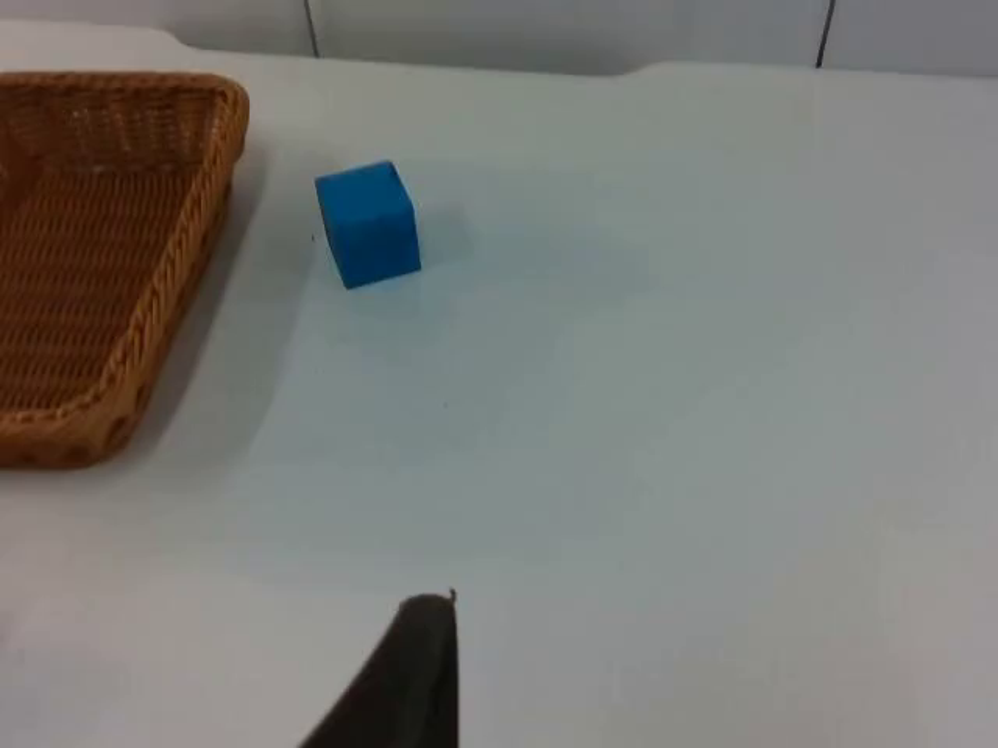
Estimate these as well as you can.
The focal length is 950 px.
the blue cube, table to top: 50 millimeters.
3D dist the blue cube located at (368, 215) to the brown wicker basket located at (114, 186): 206 millimeters.
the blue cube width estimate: 50 millimeters.
